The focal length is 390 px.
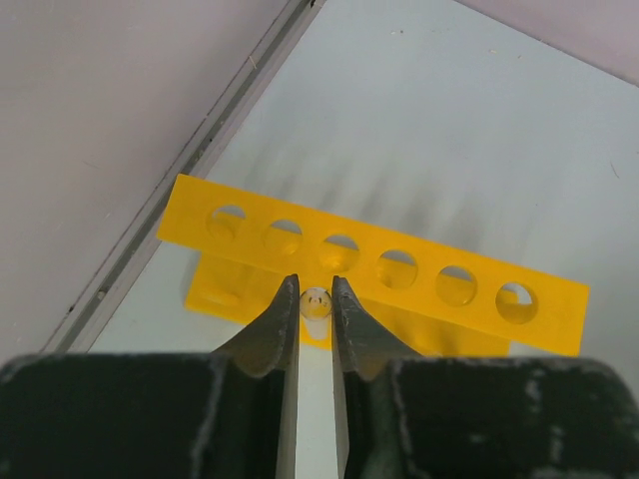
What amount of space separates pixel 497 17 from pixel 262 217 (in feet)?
0.957

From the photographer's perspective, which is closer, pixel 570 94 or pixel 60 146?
pixel 60 146

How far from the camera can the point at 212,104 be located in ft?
1.176

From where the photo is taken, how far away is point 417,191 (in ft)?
0.998

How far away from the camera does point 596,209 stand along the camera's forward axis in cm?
30.0

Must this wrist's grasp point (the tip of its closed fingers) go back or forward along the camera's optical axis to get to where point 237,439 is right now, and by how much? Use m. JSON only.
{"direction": "back", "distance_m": 0.101}

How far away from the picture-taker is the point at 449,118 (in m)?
0.316

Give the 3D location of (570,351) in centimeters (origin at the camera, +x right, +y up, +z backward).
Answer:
(12.3, -5.4, -19.2)

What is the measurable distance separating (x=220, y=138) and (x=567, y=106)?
0.971 ft

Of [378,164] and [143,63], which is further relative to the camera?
[378,164]

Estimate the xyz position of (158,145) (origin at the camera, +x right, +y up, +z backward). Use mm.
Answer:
(-135, 80, -319)

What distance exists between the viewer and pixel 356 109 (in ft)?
1.045

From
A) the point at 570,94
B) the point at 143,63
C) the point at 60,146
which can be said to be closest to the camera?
the point at 60,146

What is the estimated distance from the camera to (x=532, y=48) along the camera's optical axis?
328 mm

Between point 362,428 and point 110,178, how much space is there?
296 millimetres

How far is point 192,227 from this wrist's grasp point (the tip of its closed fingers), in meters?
0.093

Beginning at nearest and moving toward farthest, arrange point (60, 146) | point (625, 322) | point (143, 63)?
point (60, 146)
point (143, 63)
point (625, 322)

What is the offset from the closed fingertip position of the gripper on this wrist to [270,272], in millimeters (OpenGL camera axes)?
(-36, -4, -127)

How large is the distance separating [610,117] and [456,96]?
0.412ft

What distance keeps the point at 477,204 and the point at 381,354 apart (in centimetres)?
25.3

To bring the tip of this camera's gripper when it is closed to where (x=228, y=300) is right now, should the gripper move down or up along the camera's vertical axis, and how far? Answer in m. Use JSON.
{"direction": "down", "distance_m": 0.024}

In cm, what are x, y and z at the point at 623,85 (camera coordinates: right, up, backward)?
(24.9, 13.0, -32.0)

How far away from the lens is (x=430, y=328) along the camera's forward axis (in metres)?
0.268

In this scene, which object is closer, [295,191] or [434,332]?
[434,332]

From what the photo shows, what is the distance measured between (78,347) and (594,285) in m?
0.388

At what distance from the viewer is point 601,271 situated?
0.290 m

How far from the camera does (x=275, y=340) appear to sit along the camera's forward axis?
88 millimetres
